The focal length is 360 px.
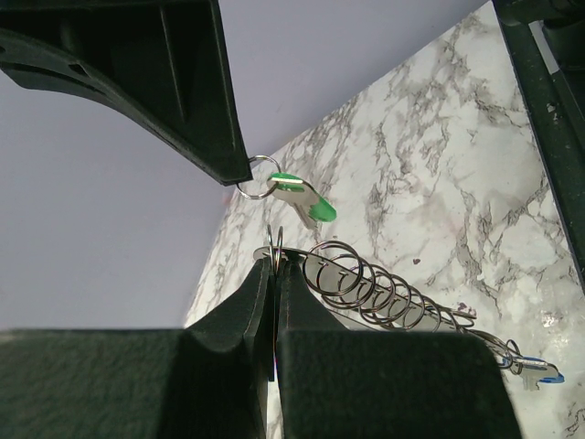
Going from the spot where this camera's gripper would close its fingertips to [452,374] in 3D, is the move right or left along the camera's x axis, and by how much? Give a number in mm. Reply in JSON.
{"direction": "right", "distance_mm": 21}

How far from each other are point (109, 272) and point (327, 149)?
19.88 inches

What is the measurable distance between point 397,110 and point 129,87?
0.52 metres

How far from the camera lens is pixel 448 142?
465 millimetres

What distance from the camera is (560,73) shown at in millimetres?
390

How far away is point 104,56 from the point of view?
0.15 meters

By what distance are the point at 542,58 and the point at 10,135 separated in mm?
872

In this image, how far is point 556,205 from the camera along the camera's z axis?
1.041 ft

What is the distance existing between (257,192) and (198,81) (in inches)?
27.89

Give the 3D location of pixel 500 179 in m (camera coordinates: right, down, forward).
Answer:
(0.216, -0.047, 0.374)

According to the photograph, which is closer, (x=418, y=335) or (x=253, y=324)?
(x=418, y=335)

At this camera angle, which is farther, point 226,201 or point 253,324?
point 226,201

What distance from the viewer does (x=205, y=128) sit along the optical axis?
6.48 inches

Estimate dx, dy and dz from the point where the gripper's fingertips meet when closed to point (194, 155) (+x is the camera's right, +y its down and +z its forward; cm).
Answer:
(-4.0, -5.0, 1.5)

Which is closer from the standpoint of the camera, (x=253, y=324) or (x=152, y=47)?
(x=253, y=324)

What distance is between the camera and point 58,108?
2.454ft

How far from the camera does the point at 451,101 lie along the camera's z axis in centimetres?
50.6

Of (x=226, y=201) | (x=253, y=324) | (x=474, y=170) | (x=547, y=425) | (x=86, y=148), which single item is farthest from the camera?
(x=226, y=201)

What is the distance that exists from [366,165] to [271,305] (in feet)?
1.62

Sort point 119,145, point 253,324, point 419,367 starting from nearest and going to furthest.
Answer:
point 419,367
point 253,324
point 119,145

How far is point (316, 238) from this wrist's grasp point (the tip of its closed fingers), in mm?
425

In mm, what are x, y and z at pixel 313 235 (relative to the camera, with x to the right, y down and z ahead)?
(28, 19, 584)

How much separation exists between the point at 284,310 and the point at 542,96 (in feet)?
1.46

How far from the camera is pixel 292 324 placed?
0.270 ft

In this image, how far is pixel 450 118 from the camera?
1.601ft

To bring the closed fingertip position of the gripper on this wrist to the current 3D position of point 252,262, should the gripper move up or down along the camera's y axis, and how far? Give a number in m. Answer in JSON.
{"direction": "down", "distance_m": 0.056}

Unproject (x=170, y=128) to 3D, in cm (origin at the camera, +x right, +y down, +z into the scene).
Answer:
(-5.6, -4.3, 16.1)
